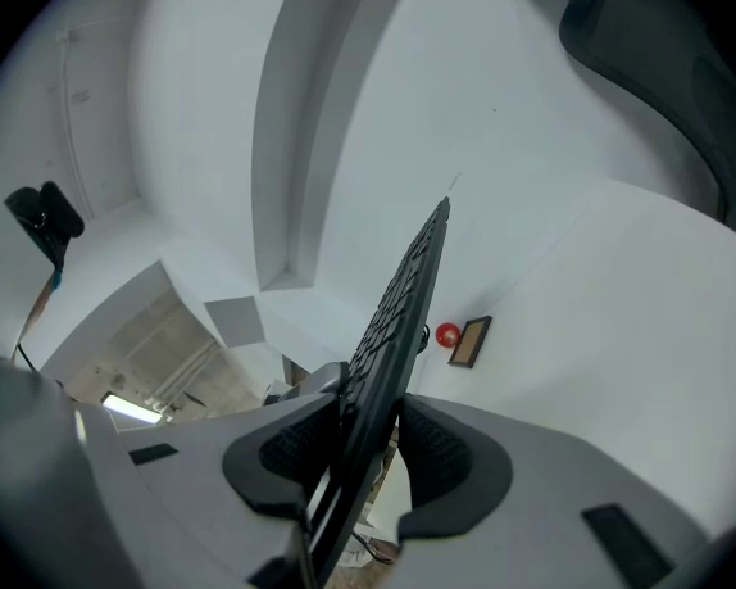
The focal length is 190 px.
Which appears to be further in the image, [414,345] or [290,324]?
[290,324]

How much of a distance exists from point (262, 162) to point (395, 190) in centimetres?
41.0

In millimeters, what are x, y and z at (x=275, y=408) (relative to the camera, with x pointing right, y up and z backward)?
(-42, -52, -76)

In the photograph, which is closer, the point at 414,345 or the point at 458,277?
the point at 414,345

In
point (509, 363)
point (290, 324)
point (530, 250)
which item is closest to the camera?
point (509, 363)

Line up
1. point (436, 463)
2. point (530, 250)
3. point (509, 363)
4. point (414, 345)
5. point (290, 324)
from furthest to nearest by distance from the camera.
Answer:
point (290, 324), point (530, 250), point (509, 363), point (414, 345), point (436, 463)

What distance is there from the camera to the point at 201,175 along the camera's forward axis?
18.37 inches

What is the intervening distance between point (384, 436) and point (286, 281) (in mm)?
794

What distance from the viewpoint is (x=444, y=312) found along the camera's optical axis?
59.6 cm

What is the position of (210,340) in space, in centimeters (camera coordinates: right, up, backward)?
(-246.4, -72.3, -250.5)

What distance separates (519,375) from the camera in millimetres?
252

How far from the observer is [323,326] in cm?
77.8

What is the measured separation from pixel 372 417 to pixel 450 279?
1.613 ft

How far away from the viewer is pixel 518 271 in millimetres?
415

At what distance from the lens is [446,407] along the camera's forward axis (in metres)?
0.079

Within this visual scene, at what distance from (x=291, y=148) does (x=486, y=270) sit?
601 mm

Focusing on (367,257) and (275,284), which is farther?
(275,284)

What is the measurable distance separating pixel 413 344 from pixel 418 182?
40.3 centimetres

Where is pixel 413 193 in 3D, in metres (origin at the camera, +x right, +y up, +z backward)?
(0.104, 0.231, -0.408)

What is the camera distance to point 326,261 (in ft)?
2.087

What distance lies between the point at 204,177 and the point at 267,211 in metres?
0.282

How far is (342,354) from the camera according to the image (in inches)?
28.31

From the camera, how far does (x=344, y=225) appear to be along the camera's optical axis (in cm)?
52.5
